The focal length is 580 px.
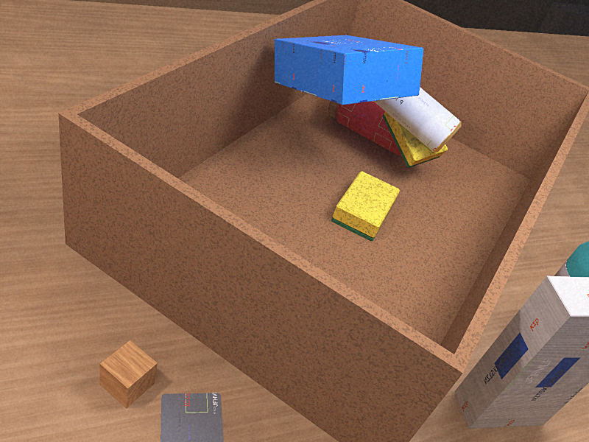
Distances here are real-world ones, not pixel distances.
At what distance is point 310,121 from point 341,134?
52 mm

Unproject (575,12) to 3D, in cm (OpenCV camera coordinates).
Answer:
(117.0, -86.7, 241.1)

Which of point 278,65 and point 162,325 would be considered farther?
point 278,65

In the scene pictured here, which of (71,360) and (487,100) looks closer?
(71,360)

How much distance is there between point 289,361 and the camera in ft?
1.68

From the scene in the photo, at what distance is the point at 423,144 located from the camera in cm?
80.0

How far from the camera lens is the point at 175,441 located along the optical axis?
499 mm

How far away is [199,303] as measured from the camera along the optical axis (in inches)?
21.41

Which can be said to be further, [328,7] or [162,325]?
[328,7]

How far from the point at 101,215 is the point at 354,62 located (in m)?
0.31

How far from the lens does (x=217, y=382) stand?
54.9cm

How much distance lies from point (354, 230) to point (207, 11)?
0.60 metres

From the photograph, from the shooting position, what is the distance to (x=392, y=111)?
2.533 feet

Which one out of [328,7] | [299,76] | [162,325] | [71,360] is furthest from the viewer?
[328,7]

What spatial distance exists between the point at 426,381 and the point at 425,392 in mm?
12

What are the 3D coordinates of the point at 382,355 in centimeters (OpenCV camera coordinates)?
(6.7, 10.3, 44.4)

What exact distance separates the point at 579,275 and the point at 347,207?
10.79 inches

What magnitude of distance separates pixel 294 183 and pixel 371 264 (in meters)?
0.16

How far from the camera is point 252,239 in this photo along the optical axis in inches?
18.02

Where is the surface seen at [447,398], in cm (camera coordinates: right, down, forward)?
(15.7, 18.3, 59.6)

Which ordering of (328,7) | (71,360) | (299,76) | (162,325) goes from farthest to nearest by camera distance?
(328,7) > (299,76) > (162,325) > (71,360)

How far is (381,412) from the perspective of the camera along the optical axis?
480mm

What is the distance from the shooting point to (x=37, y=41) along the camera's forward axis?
2.949 feet
